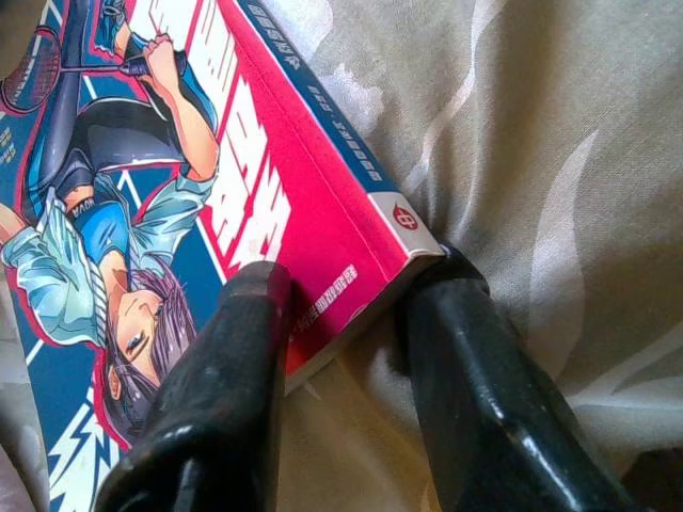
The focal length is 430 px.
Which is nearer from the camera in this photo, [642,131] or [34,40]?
[642,131]

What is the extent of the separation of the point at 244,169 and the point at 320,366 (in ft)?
0.178

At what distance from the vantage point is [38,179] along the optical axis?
0.179 metres

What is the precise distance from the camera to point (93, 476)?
13.6 cm

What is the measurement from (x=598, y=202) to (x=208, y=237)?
3.74 inches

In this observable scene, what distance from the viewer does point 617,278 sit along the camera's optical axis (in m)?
0.075

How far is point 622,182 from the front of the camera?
7.2 cm

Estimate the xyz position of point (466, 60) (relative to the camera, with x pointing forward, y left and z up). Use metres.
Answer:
(0.086, -0.026, 0.039)

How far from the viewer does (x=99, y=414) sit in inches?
5.49

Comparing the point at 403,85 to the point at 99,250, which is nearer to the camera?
the point at 403,85

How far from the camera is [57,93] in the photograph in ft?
0.590

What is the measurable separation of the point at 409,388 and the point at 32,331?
152mm

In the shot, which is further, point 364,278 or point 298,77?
point 298,77

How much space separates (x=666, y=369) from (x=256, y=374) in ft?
0.237

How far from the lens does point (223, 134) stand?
0.385 ft

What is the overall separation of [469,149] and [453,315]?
0.112 ft

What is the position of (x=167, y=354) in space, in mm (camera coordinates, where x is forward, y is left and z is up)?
(127, 51, -30)

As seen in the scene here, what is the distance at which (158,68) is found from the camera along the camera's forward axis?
0.139 metres

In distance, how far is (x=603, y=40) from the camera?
0.074 metres

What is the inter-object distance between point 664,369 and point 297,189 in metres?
0.079

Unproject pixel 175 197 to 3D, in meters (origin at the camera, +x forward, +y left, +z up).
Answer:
(0.131, 0.050, 0.017)

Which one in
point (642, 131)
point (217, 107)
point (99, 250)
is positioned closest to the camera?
point (642, 131)

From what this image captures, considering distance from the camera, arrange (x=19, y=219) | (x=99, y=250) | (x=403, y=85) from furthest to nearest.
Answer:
(x=19, y=219)
(x=99, y=250)
(x=403, y=85)
